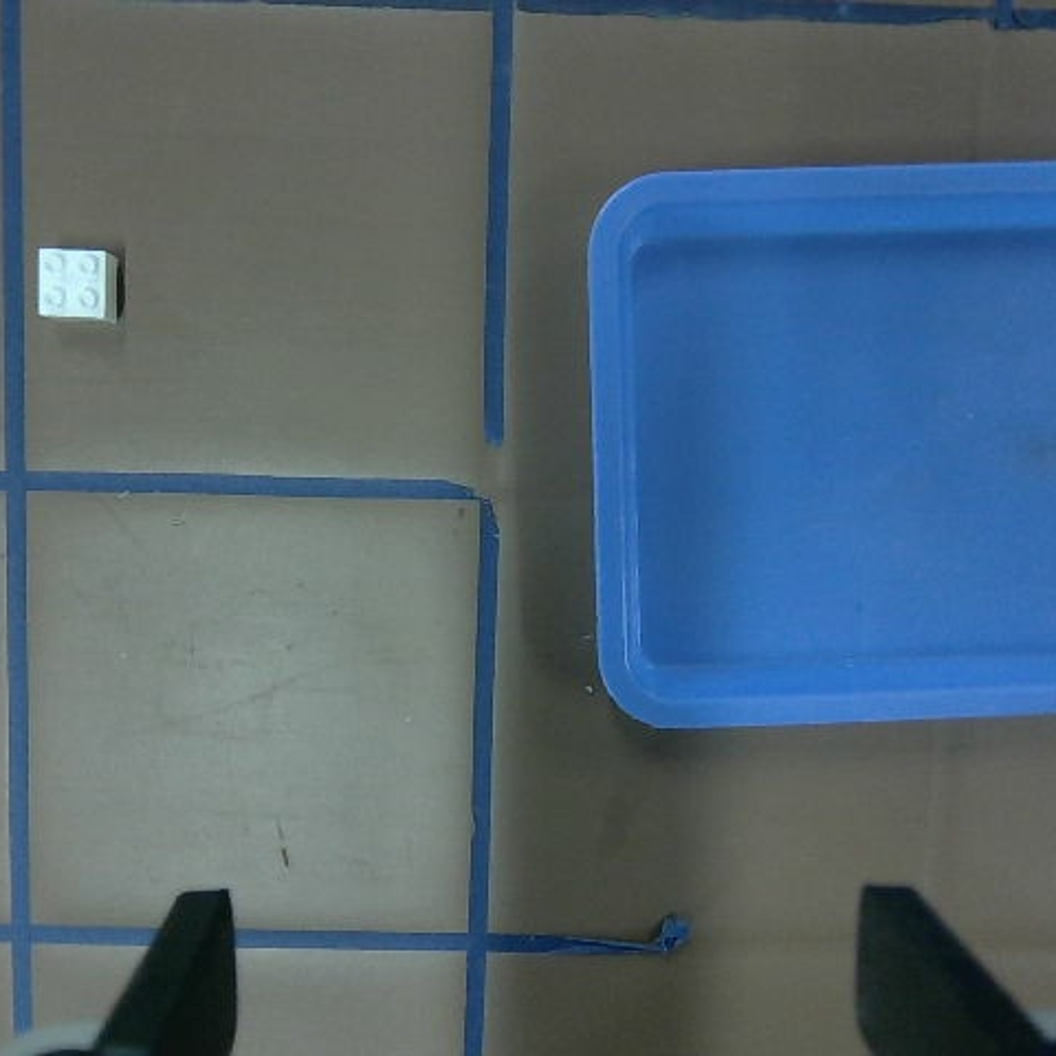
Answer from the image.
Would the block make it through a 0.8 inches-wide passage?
no
